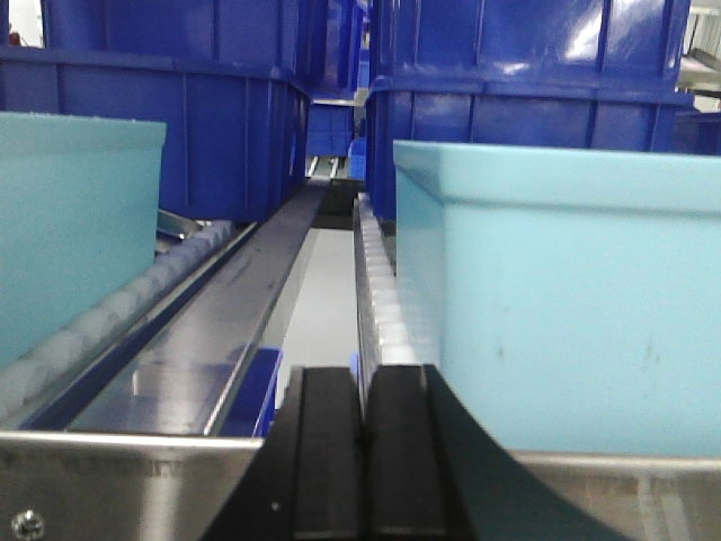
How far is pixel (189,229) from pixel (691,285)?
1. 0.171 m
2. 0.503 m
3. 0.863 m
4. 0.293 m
2.
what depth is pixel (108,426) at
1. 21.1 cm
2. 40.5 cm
1.
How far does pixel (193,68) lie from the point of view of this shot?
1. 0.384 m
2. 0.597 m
2.
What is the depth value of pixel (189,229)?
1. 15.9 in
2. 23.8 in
2.
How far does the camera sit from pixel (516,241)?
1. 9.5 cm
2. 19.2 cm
2.
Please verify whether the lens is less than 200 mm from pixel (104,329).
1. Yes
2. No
2.
